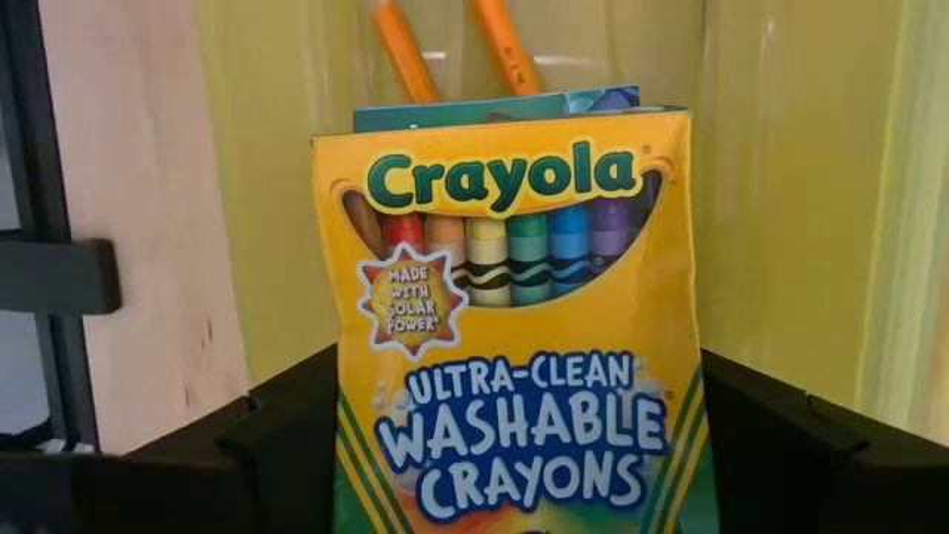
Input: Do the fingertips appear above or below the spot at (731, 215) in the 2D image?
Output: below
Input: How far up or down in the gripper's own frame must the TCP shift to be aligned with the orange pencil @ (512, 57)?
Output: up: 6.3 cm
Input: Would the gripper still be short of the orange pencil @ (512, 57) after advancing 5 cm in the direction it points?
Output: nope
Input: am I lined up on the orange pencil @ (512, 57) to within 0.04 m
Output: nope
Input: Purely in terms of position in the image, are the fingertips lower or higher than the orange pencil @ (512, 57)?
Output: lower
